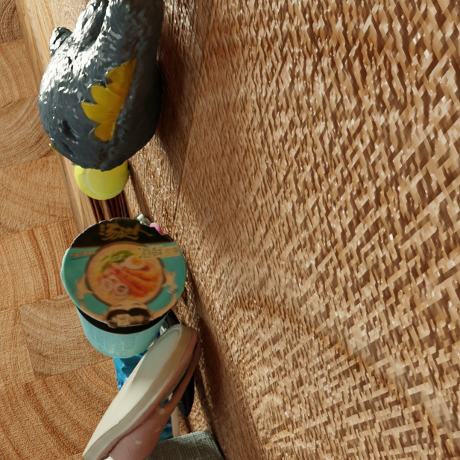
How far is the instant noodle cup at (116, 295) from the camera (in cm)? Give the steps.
Opposite edges: (124, 217), (124, 358)
Physical size across the view ~ 13.5 cm
Size in pixels = 358 - 217 = 141 px
Focal length ~ 680 px
Distance from the camera = focal length * physical size / size in pixels = 680 * 13.5 / 141 = 65.1 cm
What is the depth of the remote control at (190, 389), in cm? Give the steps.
Opposite edges: (171, 310), (190, 413)
Physical size across the view ~ 11.3 cm
Size in pixels = sqrt((190 - 171)**2 + (413 - 310)**2) = 105 px
Distance from the camera = focal length * physical size / size in pixels = 680 * 11.3 / 105 = 73.2 cm
